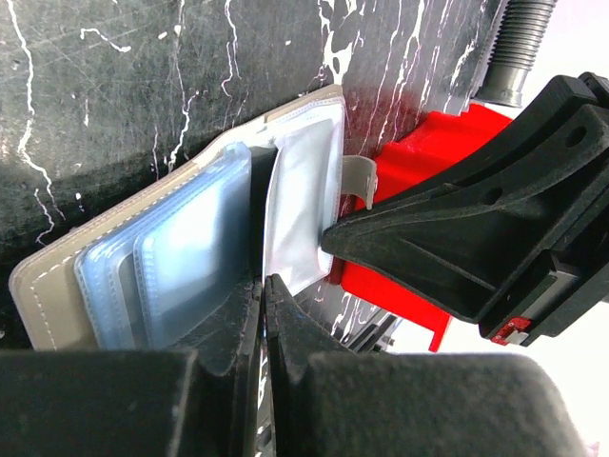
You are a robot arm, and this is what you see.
i need the depth for the surface at (x=566, y=276)
(Unit: centimeters) -> Estimated at 16 centimetres.
i need the depth for the surface at (x=363, y=398)
(Unit: centimeters) -> Estimated at 3 centimetres.
i need the depth for the surface at (x=450, y=49)
(Unit: centimeters) -> Estimated at 35 centimetres.
i need the depth for the surface at (x=341, y=316)
(Unit: centimeters) -> Estimated at 35 centimetres.
i need the depth for the surface at (x=596, y=110)
(Unit: centimeters) -> Estimated at 14 centimetres.
i need the depth for the surface at (x=359, y=42)
(Unit: centimeters) -> Estimated at 20 centimetres.
